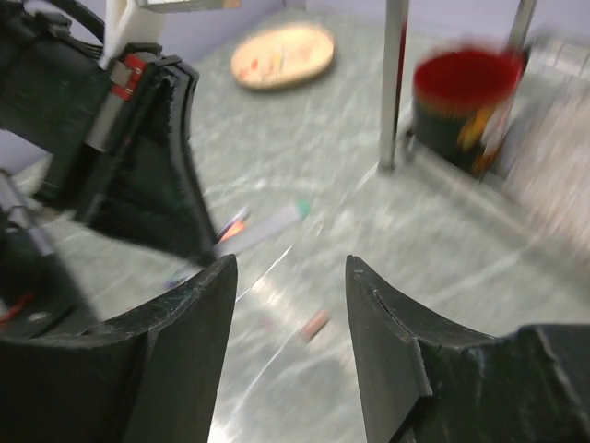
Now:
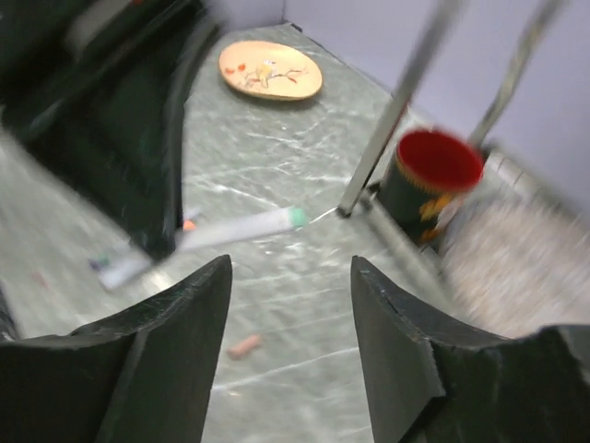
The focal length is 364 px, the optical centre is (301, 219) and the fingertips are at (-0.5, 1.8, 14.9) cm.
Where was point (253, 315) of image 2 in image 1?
[318, 292]
